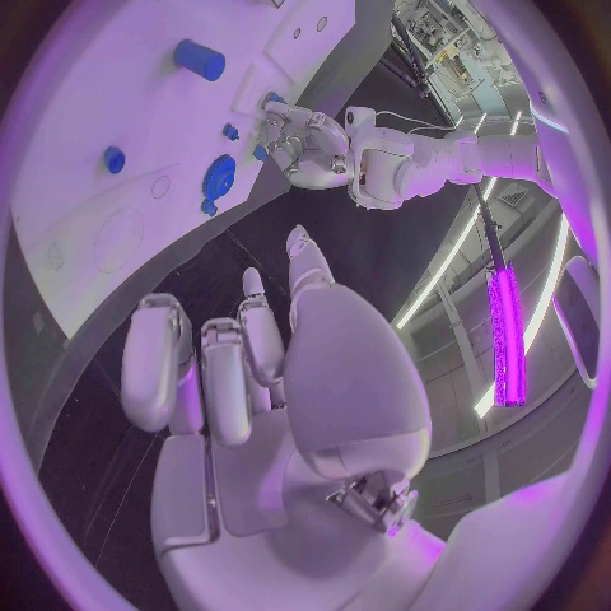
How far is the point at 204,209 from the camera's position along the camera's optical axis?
227 millimetres

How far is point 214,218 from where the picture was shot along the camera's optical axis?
293mm

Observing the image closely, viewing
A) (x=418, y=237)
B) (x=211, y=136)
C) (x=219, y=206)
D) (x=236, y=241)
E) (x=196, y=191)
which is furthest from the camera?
(x=418, y=237)

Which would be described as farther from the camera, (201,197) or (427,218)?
(427,218)

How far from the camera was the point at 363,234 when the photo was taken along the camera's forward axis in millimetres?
1028

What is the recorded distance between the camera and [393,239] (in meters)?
1.045

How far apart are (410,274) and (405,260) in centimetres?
10.9

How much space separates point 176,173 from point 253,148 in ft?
0.536

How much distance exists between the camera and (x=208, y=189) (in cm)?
19.8

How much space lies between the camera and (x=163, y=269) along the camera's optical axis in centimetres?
22.6

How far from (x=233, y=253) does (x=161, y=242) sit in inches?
26.43

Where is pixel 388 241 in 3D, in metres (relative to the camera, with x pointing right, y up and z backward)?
(0.609, 0.351, -1.048)

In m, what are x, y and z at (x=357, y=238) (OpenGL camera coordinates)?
(0.369, 0.344, -1.037)

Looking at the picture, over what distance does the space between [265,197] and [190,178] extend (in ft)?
1.194

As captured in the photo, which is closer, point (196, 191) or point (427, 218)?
point (196, 191)

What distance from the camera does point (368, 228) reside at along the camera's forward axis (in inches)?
39.89

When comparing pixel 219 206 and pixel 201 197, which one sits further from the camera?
pixel 219 206

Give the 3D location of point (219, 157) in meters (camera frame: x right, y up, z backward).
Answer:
(-0.111, 0.164, -0.189)

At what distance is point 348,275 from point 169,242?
1053mm

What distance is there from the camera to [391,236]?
1.036 metres

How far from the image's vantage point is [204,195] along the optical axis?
0.217 meters

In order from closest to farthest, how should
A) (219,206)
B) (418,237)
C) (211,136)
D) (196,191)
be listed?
1. (211,136)
2. (196,191)
3. (219,206)
4. (418,237)

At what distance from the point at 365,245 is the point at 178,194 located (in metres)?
1.085
